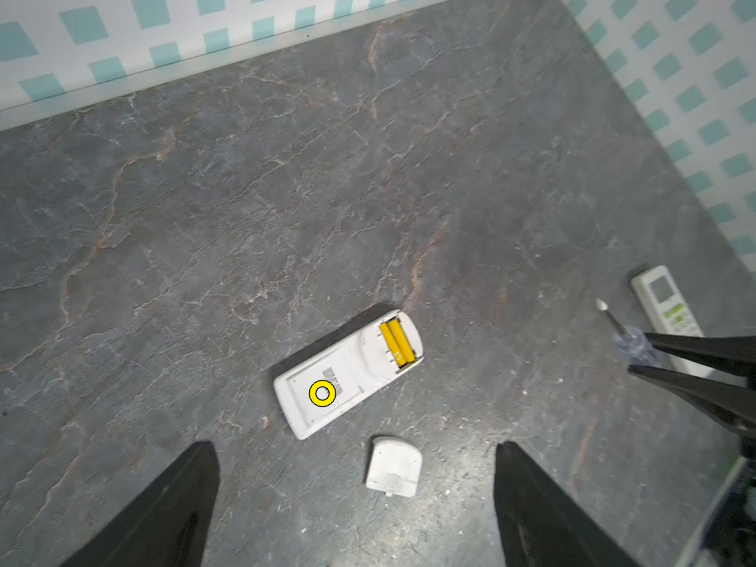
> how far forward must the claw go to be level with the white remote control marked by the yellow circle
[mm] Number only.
165
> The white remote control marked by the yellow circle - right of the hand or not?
No
